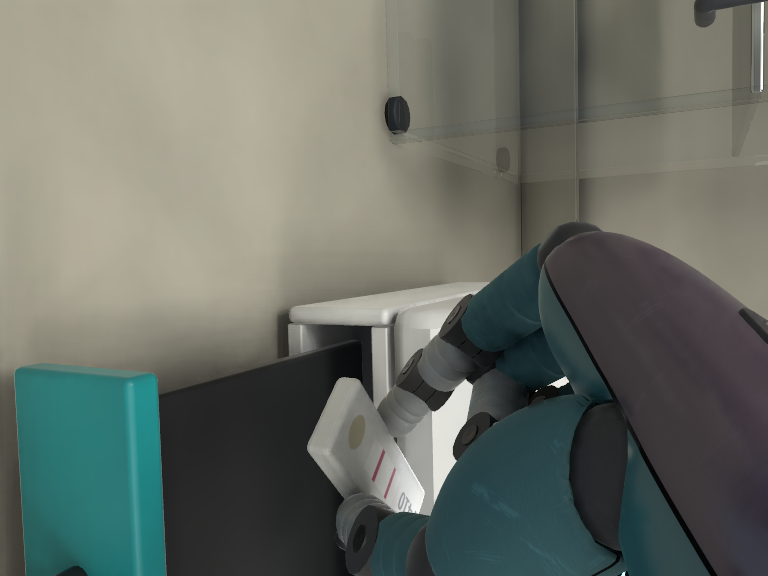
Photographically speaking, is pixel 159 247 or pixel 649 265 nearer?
pixel 649 265

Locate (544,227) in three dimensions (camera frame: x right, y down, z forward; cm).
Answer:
(17.3, -6.5, 67.2)

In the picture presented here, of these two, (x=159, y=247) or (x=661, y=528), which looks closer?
(x=661, y=528)

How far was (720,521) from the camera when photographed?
0.236 feet

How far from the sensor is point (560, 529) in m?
0.093

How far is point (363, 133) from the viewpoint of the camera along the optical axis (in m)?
0.370

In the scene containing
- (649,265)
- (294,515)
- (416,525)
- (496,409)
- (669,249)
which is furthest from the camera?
(669,249)

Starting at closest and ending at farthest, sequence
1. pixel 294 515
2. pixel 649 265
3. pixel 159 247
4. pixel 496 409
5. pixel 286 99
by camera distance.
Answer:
pixel 649 265, pixel 496 409, pixel 159 247, pixel 294 515, pixel 286 99

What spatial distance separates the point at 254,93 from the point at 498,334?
0.583 feet

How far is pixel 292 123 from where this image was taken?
306 mm

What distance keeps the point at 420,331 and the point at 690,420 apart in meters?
0.178

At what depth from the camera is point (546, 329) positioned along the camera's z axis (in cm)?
12.2

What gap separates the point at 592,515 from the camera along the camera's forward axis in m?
0.092

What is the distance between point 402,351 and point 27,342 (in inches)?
5.44

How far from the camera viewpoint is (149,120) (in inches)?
8.97

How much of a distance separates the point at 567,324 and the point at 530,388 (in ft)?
0.212

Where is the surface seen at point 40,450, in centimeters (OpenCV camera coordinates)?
(-9.2, 4.3, 16.6)

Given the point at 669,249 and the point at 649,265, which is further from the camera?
the point at 669,249

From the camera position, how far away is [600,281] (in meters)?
0.113

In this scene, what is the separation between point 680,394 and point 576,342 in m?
0.025

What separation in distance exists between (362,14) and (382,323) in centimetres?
20.4

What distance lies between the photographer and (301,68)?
31.3 cm

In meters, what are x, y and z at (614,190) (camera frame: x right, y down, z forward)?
(0.244, -0.103, 0.662)
